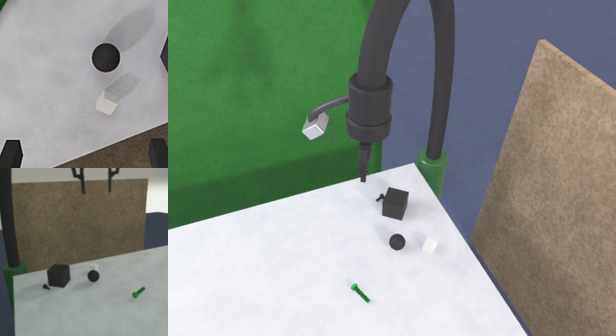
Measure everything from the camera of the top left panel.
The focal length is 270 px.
Prompt: Give me the range from the camera to the spot at (34, 108). Measure in centimetres.
Response: 44.8 cm.

Prompt: Compute the depth of the bolt seen at (1, 0) in camera coordinates. Measure in centimetres.
Response: 35.2 cm.

Prompt: Of the cube seen at (107, 102) and the spot at (130, 158), is the latter farther from the camera?
Response: Yes.

Prompt: what depth is the ball seen at (105, 57) at
Measure in centimetres.
Response: 35.8 cm.

Prompt: How far away from the viewer does the spot at (109, 57) sit? Measure in centimetres.
Response: 35.8 cm.

Prompt: What's the depth of the spot at (153, 17) in this frame? Measure in centimetres.
Response: 36.8 cm.

Prompt: The ball seen at (105, 57) from the bolt seen at (1, 0), distance? Measure in centimetres.
Response: 14.8 cm.

Prompt: What is the direct line distance between the cube seen at (107, 102) and the spot at (153, 17)? Measure in centimetres.
Response: 13.7 cm.

